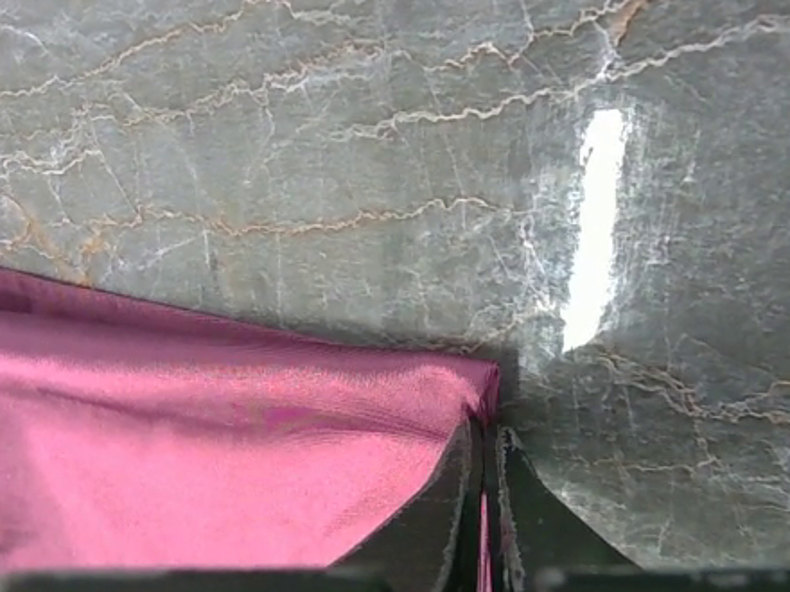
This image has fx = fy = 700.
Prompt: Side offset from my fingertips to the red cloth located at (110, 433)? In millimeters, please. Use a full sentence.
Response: To be in line with the red cloth located at (110, 433), the fingertips should slide 117 mm left.

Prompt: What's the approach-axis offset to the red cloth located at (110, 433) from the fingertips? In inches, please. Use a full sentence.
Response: The gripper's remaining advance to be level with the red cloth located at (110, 433) is 1.6 in.

